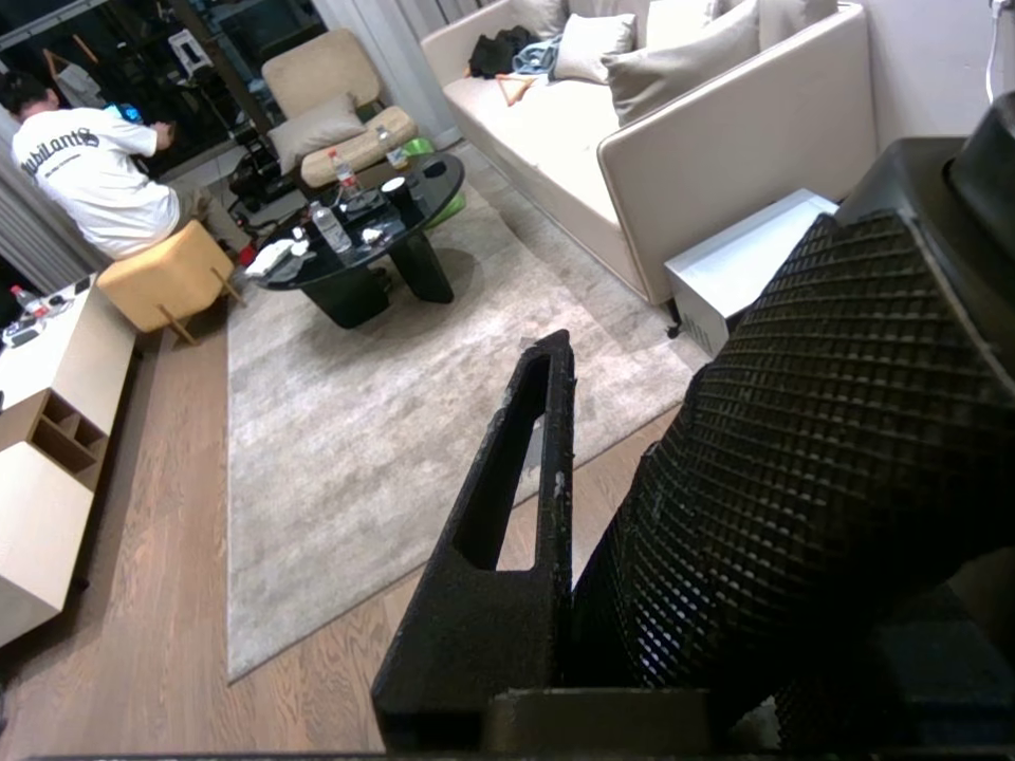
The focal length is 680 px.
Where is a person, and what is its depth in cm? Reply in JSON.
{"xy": [93, 170], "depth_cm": 294.3}
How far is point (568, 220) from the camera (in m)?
2.456
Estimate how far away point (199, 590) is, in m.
2.196
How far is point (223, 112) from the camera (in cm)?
467.3
